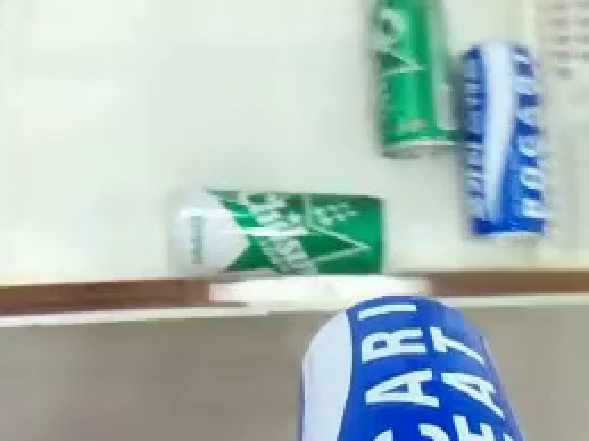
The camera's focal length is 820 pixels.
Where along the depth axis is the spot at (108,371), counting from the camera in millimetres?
536
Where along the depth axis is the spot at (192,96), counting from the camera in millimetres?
561
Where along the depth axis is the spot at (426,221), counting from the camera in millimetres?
564
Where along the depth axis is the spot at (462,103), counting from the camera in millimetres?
572
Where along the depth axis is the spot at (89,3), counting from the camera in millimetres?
562
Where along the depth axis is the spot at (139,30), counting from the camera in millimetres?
563
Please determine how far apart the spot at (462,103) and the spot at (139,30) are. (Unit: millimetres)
232
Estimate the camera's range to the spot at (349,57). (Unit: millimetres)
576
